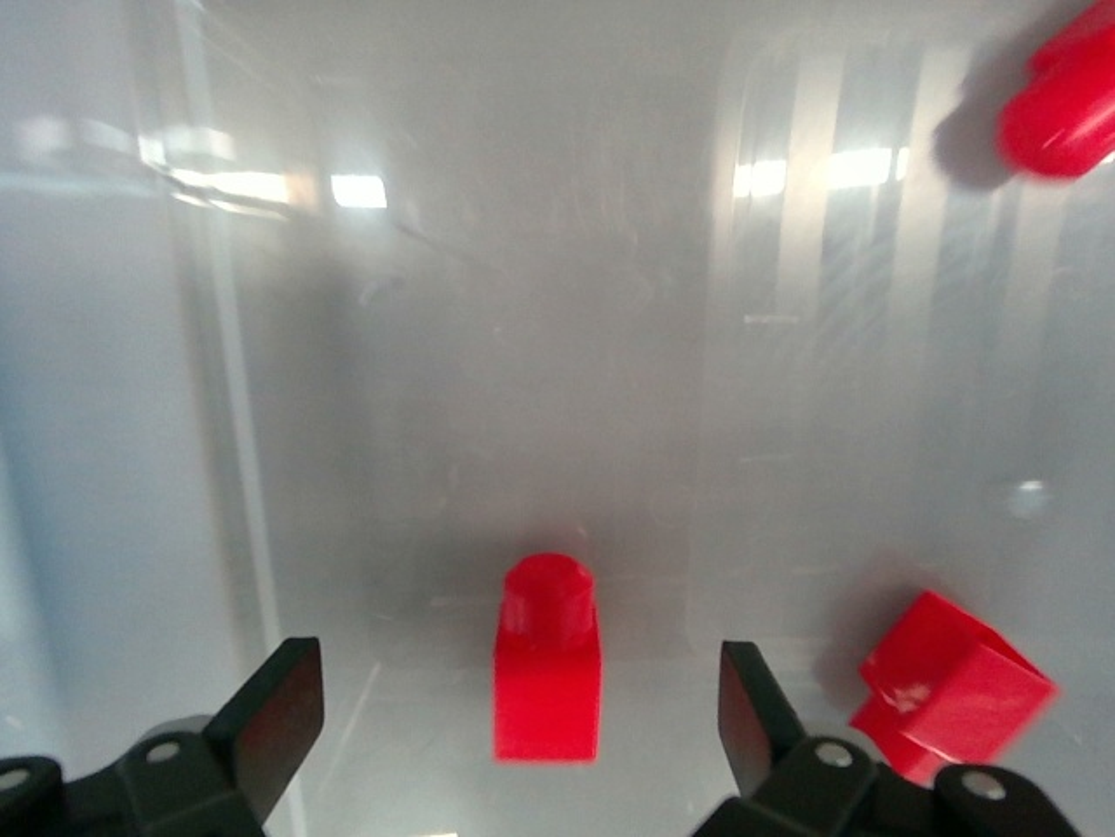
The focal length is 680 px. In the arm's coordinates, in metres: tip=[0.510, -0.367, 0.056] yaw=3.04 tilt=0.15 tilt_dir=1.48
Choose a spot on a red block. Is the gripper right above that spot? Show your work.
Red block: at (549, 660)
Going straight down, the gripper lands at: (526, 616)
Error right in the image ≈ 0.006 m
Error up in the image ≈ -0.010 m
Image right, in the arm's axes = (cos(yaw), sin(yaw)) = (cos(3.04), sin(3.04)) = (-0.995, 0.101)
Image up, in the arm's axes = (-sin(yaw), cos(yaw)) = (-0.101, -0.995)
Move = error right * image right + error up * image up = 0.006 * (-0.995, 0.101) + (-0.010) * (-0.101, -0.995) = (-0.005, 0.011) m
New position = tip + move = (0.510, -0.367) + (-0.005, 0.011) = (0.505, -0.356) m
Length of the move = sqrt((-0.005)^2 + 0.011^2) = 0.012 m
Lined up (within 0.02 m)? 0.012 < 0.02, so yes
